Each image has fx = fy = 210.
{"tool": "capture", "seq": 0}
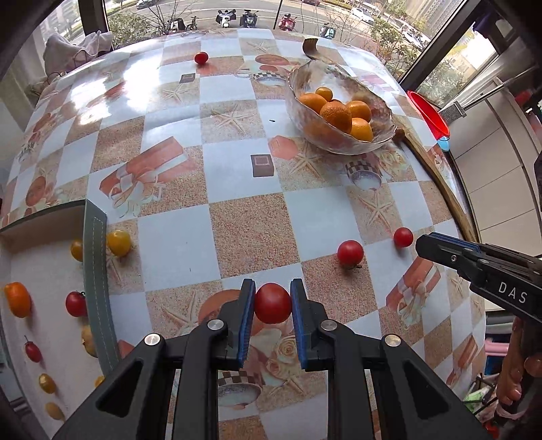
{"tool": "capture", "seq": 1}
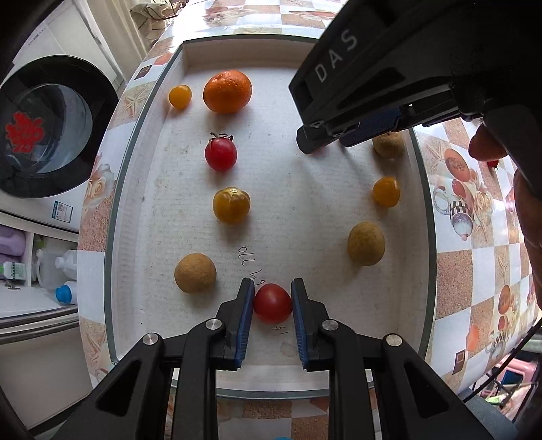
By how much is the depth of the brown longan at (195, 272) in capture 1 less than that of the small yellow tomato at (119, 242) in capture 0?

2.1 cm

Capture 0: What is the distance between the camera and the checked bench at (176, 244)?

15.5 cm

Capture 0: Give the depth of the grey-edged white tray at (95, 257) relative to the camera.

12.0 cm

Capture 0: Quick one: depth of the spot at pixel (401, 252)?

19.4 cm

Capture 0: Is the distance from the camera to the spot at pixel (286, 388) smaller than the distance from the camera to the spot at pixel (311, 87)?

Yes

